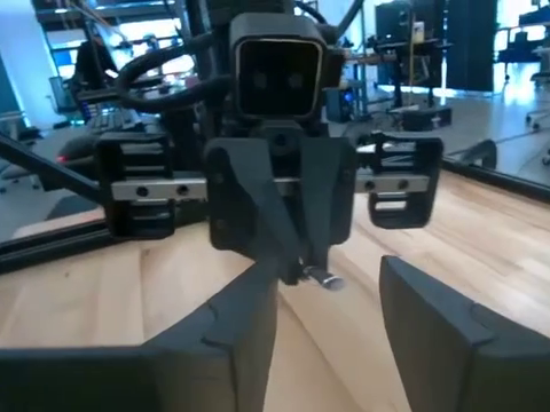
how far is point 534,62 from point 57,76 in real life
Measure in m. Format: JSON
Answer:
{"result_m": 5.67}
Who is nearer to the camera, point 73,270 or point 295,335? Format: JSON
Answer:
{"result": "point 295,335"}
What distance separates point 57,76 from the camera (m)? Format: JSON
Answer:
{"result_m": 4.62}
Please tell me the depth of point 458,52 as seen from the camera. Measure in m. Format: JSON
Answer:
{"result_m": 4.51}
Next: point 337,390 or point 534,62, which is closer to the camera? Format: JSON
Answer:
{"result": "point 337,390"}
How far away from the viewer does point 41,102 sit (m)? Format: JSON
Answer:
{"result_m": 4.63}
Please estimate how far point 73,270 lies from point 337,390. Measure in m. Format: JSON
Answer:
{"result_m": 0.39}
